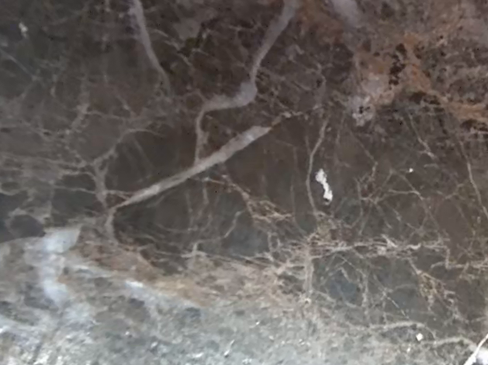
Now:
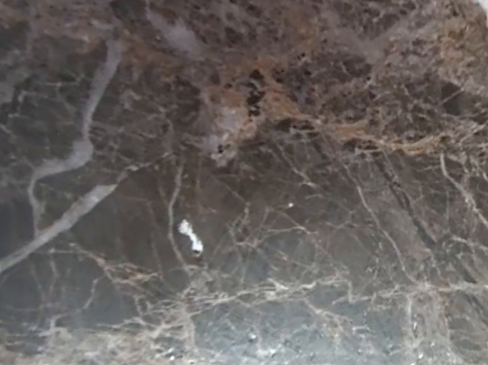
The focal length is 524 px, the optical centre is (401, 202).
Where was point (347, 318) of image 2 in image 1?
[441, 281]
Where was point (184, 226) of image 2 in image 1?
[320, 175]
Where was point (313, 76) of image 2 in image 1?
[447, 57]
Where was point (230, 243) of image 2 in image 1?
[355, 197]
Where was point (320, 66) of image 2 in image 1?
[453, 49]
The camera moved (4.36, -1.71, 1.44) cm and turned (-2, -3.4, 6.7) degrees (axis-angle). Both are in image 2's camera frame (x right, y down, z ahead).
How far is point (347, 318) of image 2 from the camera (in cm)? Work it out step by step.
Match in image 1: (441, 281)
Lens distortion: small, but non-square pixels can throw off triangulation
Estimated depth ≈ 16.3 cm
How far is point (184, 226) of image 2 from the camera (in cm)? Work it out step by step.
Match in image 1: (320, 175)
Lens distortion: small
With the camera's turn undone = (320, 175) rotated by (2, 3.4, -6.7) degrees = (348, 165)
Disparity in x = 348 - 184 = 164 px
Pixels from centre = 348 - 401 = -53 px
Depth = (focal length · move right - pixels from centre · move ahead) / disparity = (524 · 4.36 - (-53) · 1.44) / 164 = (2284.64 - (-76.32)) / 164 = 2360.96 / 164 = 14.4 cm
